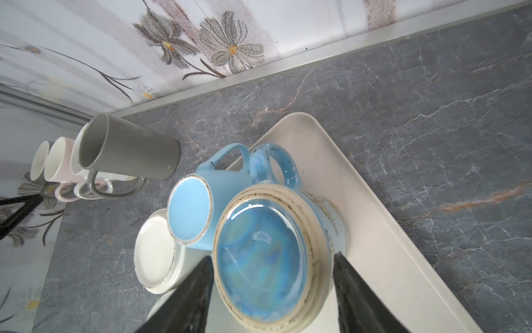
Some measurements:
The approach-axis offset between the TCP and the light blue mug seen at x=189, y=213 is 0.066m.
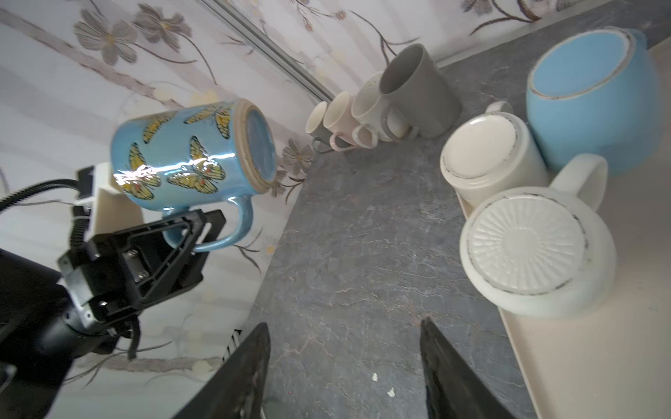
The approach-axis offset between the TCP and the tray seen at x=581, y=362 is 0.054m.
